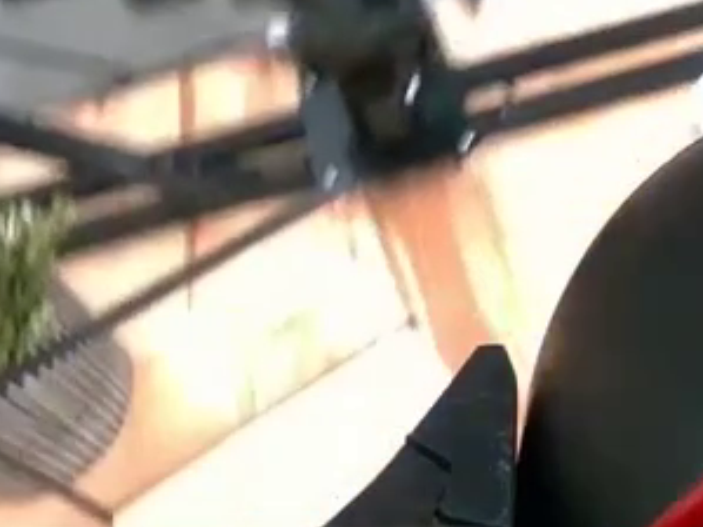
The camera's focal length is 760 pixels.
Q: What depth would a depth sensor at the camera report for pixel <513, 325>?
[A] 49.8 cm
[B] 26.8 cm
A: [A]
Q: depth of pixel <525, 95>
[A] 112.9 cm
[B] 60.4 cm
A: [B]
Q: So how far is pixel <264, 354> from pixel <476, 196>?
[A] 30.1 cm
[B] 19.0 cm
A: [B]
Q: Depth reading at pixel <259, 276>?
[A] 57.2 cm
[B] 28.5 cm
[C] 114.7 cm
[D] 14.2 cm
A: [A]
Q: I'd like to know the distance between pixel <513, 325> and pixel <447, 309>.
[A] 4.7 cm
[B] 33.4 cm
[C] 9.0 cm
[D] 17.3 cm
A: [A]
